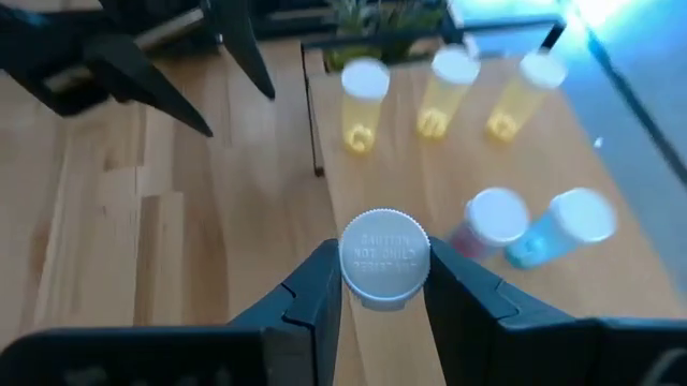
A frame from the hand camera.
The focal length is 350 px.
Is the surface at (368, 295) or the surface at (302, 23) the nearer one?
surface at (368, 295)

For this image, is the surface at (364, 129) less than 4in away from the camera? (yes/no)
no

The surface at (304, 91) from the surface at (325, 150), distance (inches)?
9.4

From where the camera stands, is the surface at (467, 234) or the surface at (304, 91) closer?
surface at (467, 234)

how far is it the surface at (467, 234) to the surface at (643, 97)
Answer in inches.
77.7

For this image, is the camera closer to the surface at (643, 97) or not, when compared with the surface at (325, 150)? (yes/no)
no

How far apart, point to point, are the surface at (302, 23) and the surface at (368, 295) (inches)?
18.9

